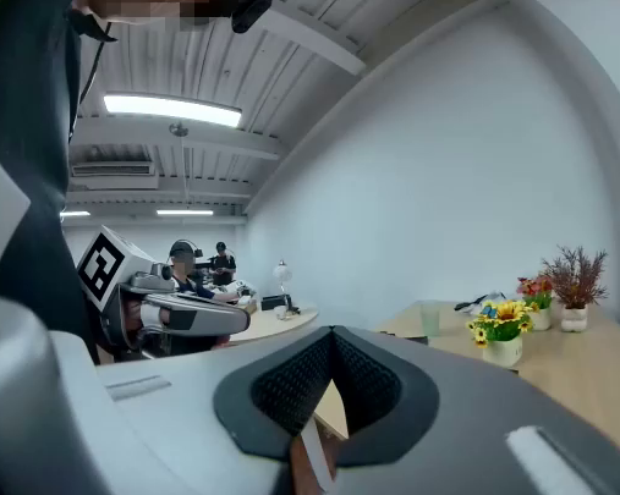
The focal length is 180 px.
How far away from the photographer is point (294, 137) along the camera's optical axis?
2083 millimetres

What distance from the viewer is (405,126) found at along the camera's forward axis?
1.038 m

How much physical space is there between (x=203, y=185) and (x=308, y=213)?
8.037 ft

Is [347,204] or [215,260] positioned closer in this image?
[347,204]

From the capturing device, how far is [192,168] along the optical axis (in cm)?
281.1

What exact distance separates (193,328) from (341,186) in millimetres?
1683

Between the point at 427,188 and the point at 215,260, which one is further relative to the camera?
the point at 215,260

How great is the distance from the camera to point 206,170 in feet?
9.735

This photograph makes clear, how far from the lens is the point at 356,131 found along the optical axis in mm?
1412

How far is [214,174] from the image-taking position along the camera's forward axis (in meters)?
3.147

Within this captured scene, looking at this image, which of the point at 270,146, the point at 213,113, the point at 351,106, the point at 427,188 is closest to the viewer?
the point at 427,188

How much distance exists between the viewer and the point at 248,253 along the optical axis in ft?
14.225

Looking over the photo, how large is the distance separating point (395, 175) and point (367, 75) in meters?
0.923

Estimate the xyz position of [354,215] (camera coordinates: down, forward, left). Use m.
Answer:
(-0.278, 1.553, -0.382)

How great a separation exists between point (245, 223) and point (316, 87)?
3.532 metres

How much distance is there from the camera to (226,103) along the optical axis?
64.74 inches

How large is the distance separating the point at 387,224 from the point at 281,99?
1793 millimetres

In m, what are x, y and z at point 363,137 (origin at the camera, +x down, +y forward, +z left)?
(-0.935, 1.357, -0.437)

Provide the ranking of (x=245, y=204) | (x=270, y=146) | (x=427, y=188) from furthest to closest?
(x=245, y=204) → (x=270, y=146) → (x=427, y=188)

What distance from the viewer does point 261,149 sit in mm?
2176

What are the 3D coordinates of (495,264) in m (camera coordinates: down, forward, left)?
(0.109, 0.691, -0.979)

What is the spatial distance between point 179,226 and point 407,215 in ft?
15.535

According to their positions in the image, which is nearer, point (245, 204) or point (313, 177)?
point (313, 177)
